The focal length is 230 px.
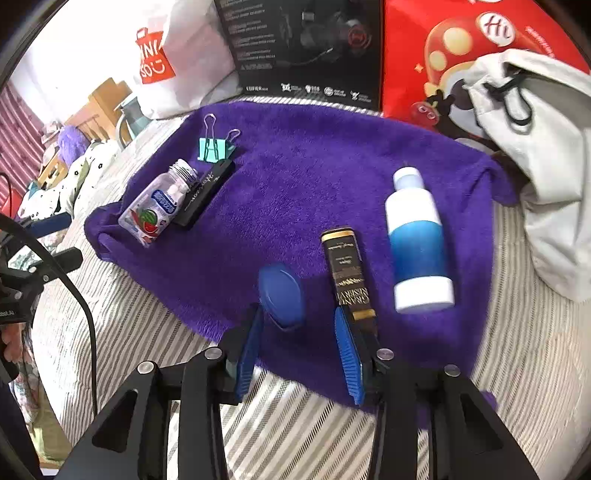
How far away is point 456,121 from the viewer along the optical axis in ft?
0.569

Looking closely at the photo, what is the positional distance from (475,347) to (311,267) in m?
0.118

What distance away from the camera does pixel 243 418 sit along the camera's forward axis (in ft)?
0.384

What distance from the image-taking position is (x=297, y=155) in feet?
0.694

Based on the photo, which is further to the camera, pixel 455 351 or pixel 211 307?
pixel 211 307

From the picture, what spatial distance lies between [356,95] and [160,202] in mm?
249

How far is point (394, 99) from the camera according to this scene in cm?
20.3

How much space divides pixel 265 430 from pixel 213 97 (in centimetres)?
41.9

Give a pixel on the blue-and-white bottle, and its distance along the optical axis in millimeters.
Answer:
(417, 240), 118 millimeters

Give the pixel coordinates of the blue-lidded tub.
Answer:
(281, 296)

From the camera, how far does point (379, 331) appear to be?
0.127 m

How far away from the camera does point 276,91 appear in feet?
0.933

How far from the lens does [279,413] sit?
0.382 ft

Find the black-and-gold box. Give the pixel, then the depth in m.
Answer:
[347,274], 0.140 m

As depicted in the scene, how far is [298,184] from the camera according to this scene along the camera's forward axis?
0.638 ft

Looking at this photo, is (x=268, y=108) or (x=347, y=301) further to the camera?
(x=268, y=108)

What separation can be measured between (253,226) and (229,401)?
0.137 metres

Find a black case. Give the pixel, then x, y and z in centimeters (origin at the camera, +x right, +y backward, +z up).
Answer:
(205, 195), at (-8.2, -19.6, 4.1)

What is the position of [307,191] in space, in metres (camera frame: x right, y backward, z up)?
(0.010, -0.189, 0.041)

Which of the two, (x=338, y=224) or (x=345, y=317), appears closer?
(x=345, y=317)

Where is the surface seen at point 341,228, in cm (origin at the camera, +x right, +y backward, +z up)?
(3.2, -15.6, 0.8)
